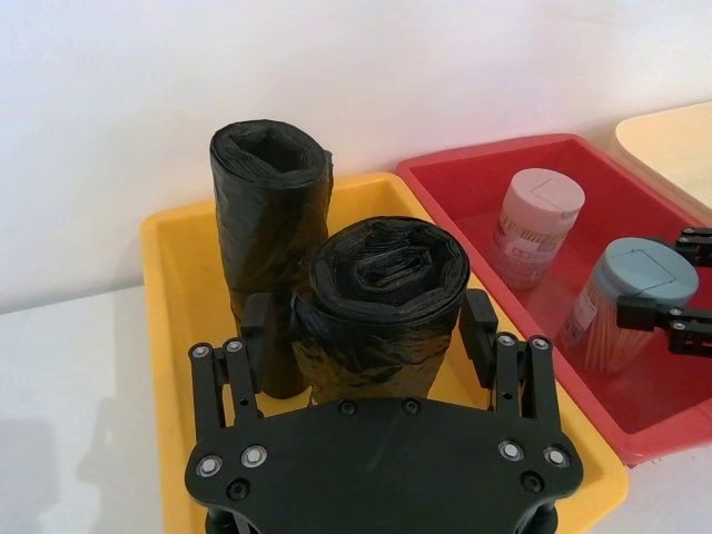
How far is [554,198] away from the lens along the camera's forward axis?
30.7 centimetres

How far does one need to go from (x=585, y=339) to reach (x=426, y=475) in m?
0.232

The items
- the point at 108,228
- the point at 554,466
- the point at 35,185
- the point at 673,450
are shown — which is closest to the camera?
the point at 554,466

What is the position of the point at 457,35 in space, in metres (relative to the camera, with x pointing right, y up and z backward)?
(0.072, 0.163, -0.304)

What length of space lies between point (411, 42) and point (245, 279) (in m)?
0.205

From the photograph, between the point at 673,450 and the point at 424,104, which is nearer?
the point at 673,450

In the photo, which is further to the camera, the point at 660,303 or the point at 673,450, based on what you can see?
the point at 660,303

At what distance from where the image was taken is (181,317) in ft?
0.927

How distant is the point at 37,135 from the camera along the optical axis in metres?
0.255

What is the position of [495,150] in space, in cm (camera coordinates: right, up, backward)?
(12.1, 10.1, -37.6)

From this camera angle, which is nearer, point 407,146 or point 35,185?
point 35,185

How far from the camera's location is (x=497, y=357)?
0.145 metres

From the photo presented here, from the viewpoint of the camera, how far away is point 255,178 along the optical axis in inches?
6.52

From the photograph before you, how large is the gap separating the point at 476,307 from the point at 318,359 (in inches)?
2.41

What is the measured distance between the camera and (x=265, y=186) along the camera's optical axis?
0.536 feet

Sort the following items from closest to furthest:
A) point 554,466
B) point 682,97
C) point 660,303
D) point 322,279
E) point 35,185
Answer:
point 554,466 < point 322,279 < point 660,303 < point 35,185 < point 682,97

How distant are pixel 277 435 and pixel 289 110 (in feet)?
0.802

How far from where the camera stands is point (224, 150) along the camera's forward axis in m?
0.175

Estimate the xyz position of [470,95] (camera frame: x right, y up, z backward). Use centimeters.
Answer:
(9.0, 13.6, -34.1)

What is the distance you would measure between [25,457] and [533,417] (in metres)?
0.282

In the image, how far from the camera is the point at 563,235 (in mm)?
317

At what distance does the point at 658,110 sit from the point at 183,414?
1.654 ft

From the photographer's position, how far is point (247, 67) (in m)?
0.270
